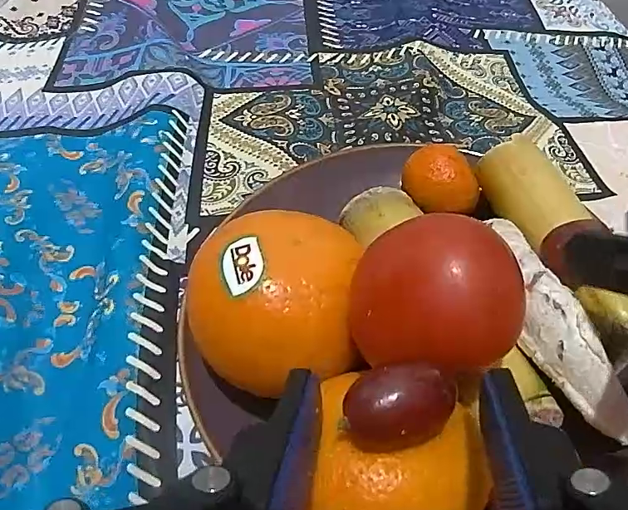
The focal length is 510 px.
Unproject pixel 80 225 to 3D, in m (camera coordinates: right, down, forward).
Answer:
(-0.118, -0.014, 0.238)

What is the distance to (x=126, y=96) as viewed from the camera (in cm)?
29.4

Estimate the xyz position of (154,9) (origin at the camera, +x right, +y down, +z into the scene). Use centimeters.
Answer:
(-13.0, -18.6, 35.1)

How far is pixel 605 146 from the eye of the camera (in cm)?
29.5

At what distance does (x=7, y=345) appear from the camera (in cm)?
18.3

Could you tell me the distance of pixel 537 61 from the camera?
37.6 centimetres

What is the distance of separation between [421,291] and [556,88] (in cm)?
32.5

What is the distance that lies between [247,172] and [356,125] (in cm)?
8.2

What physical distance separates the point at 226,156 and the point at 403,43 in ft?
0.588

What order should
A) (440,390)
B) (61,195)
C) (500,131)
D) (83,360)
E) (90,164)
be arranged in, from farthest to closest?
(500,131), (90,164), (61,195), (83,360), (440,390)

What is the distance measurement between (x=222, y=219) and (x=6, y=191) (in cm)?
12.3

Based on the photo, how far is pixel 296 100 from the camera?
1.038ft

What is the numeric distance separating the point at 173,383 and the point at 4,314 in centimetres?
8.6

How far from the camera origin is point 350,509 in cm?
11.4

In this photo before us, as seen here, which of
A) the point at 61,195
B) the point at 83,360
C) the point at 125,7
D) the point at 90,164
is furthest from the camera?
the point at 125,7

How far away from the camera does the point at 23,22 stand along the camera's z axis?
13.31 inches

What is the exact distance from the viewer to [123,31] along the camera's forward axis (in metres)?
0.333

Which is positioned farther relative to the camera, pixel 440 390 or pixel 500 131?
pixel 500 131

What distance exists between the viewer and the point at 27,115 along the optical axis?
0.283 m

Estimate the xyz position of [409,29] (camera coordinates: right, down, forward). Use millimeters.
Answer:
(71, -180, 376)

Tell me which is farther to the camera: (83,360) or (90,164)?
(90,164)

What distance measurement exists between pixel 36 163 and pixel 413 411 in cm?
24.7
